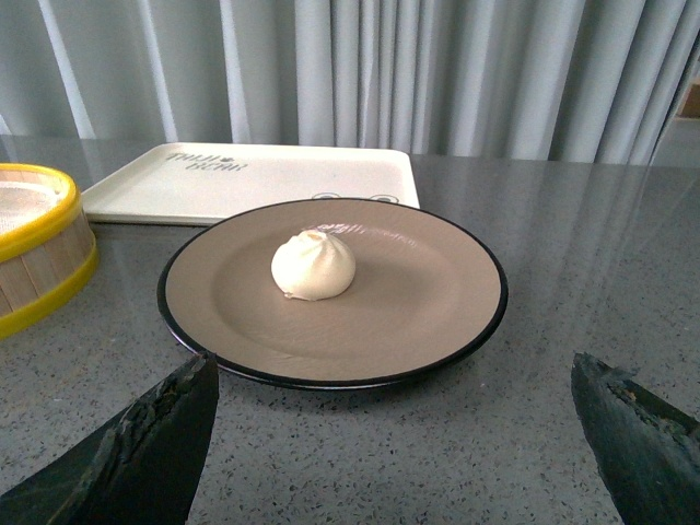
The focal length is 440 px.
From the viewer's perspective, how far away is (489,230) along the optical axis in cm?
46.0

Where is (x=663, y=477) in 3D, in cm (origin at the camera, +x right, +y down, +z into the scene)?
(5.3, 3.6, 7.3)

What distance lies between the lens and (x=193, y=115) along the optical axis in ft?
2.375

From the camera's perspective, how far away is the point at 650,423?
0.249ft

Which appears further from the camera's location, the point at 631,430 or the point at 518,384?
the point at 518,384

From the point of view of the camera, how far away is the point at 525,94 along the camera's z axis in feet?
2.181

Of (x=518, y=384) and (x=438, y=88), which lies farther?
(x=438, y=88)

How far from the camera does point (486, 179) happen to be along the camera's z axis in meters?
0.607

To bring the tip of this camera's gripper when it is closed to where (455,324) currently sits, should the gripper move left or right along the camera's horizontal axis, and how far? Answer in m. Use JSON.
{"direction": "right", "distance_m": 0.054}

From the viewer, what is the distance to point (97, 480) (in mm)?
61

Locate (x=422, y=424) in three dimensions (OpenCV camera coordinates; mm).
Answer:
(40, 87, 239)

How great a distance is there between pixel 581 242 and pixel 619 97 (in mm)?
340

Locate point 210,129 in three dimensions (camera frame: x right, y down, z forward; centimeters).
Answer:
(-24.2, -23.9, 75.0)

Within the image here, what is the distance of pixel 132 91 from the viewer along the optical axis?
2.421 ft

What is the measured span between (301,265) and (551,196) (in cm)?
40.2

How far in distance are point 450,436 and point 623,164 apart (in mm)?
630

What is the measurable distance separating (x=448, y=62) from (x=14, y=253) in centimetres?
60.3

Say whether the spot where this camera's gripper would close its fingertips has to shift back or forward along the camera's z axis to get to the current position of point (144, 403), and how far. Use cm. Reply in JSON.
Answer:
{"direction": "back", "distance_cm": 2.2}

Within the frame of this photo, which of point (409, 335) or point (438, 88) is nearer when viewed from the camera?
point (409, 335)

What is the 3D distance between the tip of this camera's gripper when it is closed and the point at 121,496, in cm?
5.6

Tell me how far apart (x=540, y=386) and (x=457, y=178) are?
0.398 meters

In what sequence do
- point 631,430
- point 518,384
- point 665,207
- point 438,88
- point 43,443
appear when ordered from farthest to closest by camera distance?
point 438,88 > point 665,207 > point 518,384 > point 43,443 > point 631,430

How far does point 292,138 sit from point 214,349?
0.578 metres

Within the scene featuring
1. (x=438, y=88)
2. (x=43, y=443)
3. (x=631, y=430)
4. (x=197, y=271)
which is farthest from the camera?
(x=438, y=88)

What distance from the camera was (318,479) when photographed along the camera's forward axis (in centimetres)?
21.0

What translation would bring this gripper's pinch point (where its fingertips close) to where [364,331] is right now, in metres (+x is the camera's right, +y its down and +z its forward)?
(0.001, 0.019, 0.184)

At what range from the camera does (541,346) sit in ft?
0.980
